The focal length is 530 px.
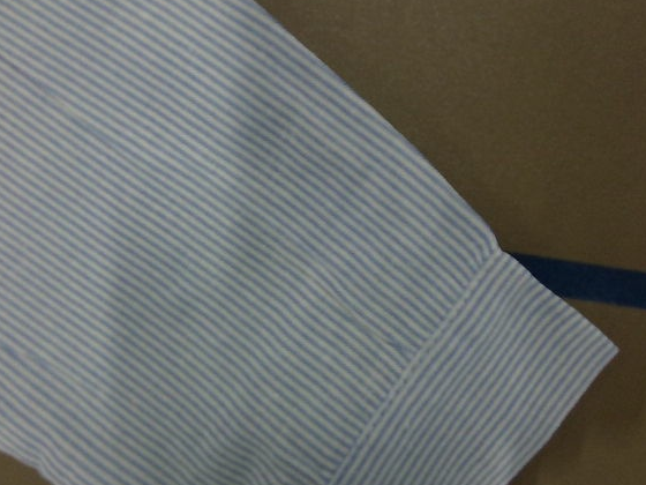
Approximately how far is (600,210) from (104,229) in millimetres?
131

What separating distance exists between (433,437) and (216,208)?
0.082 metres

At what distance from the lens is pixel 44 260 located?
0.471 ft

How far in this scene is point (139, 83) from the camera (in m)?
0.138

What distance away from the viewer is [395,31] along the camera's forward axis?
13.7cm

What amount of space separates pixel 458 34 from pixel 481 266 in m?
0.060

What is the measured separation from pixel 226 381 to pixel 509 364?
7.5 centimetres

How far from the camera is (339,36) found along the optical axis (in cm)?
13.7

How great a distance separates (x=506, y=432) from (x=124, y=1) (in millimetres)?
149

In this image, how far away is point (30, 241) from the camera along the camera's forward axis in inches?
5.65

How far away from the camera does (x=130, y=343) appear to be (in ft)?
0.471

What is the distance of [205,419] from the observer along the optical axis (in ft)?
0.473

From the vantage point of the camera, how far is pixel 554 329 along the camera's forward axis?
139 millimetres

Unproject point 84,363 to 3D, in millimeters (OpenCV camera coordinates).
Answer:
(-64, 32, 144)

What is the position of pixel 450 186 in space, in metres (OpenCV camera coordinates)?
(0.033, -0.014, 0.137)

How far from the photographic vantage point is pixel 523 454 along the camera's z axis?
0.142m

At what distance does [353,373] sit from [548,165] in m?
0.074

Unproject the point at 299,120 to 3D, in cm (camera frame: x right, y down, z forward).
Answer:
(-0.6, -3.1, 13.6)
